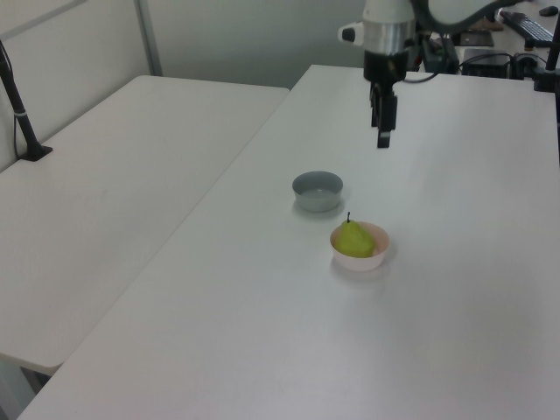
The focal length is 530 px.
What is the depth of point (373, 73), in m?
0.910
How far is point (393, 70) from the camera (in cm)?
89.8
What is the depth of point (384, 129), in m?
0.917
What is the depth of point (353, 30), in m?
0.906
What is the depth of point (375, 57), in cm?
89.9
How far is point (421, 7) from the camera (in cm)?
75.8
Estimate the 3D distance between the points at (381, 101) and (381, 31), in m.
0.113
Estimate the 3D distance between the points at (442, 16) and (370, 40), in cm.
15.3
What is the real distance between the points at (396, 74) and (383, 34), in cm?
7.6
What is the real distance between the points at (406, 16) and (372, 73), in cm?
10.6
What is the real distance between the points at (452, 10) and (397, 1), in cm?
12.0
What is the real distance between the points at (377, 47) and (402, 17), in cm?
5.9
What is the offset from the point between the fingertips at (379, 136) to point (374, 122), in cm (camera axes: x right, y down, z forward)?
-0.3, -3.1, 3.1
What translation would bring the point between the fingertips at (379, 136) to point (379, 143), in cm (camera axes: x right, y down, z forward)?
-0.8, 2.0, -4.6
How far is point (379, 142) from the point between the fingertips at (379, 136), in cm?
5.1
